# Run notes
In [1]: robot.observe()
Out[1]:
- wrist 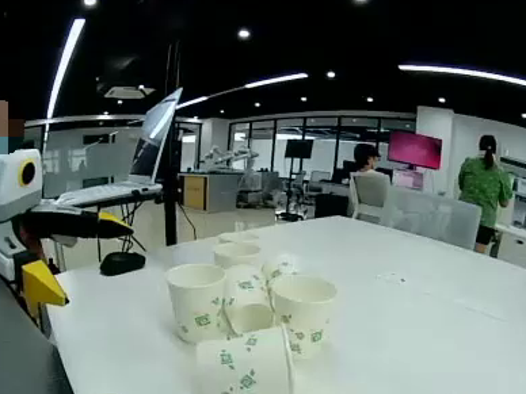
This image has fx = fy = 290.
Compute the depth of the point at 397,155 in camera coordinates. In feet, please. 9
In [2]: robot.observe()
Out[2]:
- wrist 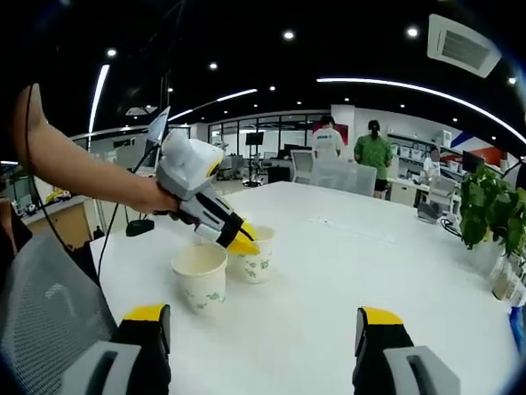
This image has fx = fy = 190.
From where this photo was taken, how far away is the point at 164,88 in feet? 2
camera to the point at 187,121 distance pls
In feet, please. 17
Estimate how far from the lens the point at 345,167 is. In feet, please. 4
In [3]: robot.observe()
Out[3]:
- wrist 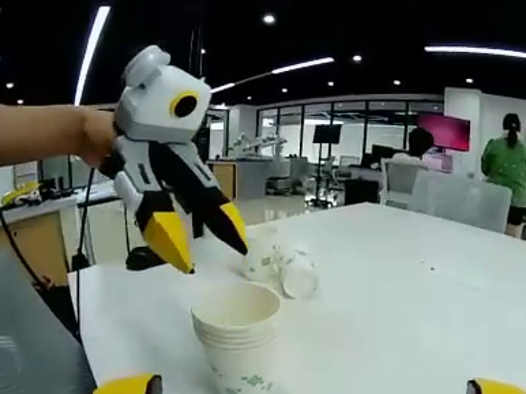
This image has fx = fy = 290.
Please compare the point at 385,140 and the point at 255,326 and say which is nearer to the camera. point at 255,326
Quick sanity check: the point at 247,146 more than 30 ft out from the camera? No.
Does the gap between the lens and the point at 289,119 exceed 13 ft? Yes.
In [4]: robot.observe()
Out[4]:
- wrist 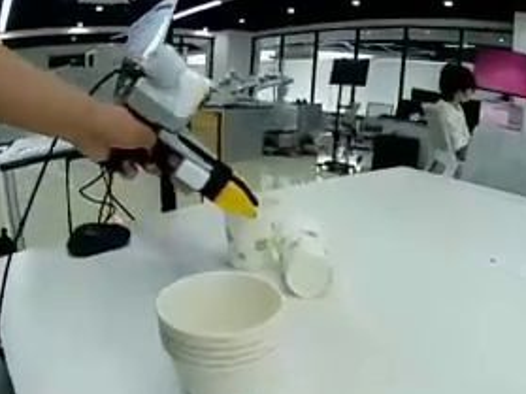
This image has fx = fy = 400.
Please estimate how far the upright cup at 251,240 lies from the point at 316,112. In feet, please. 15
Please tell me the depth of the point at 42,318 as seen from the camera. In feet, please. 1
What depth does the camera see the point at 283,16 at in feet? 17
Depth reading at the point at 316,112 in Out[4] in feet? 16
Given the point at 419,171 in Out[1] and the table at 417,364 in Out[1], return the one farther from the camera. point at 419,171 in Out[1]
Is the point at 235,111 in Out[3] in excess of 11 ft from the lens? Yes.
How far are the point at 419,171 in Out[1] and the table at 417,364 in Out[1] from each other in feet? 10
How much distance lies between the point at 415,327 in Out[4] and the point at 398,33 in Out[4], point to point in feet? 18
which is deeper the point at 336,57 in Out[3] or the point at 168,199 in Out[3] point at 336,57 in Out[3]
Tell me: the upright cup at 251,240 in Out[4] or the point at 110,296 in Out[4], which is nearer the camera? point at 110,296 in Out[4]
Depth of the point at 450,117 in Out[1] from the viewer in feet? 13
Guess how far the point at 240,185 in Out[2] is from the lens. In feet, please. 15
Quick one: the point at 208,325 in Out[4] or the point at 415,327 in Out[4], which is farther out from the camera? point at 415,327 in Out[4]
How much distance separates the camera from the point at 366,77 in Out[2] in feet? 8
